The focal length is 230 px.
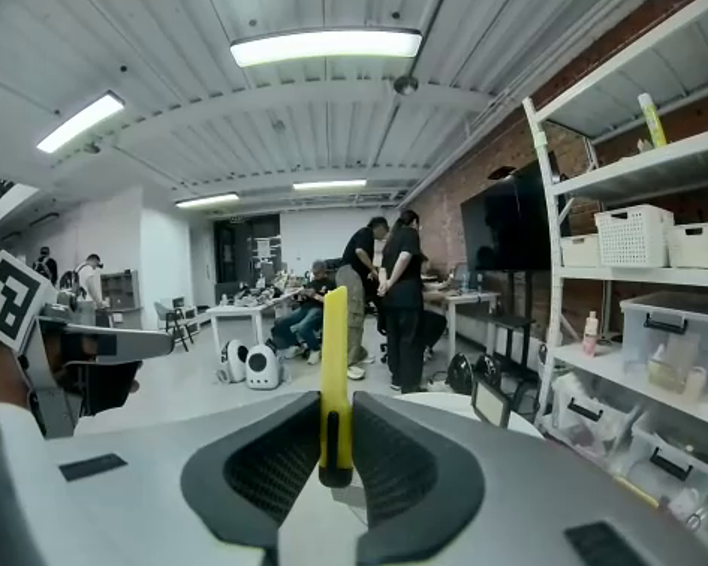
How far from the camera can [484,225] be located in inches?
73.94

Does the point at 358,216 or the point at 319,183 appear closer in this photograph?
the point at 319,183

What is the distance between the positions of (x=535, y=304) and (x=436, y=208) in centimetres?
246.3

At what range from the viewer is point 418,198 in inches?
178.55

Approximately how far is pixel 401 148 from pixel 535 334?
10.519ft

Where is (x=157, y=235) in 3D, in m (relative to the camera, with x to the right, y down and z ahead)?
(-3.679, -0.927, 3.362)

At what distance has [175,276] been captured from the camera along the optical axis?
12.738 feet

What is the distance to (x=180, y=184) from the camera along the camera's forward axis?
350.4 centimetres

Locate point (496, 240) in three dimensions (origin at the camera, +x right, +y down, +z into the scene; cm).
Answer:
(120.2, -36.4, 173.7)

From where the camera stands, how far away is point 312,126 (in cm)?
258.6

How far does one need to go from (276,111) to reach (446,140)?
8.011 ft

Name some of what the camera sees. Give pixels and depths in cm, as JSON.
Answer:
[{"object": "knife", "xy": [333, 357], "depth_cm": 10.4}]

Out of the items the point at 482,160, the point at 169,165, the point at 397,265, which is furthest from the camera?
the point at 169,165

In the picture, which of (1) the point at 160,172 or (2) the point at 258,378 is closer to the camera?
(2) the point at 258,378

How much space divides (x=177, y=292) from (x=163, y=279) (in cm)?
46.5

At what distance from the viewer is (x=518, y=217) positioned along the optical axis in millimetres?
1439

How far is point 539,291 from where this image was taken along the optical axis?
5.722ft

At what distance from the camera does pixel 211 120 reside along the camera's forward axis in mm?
2065
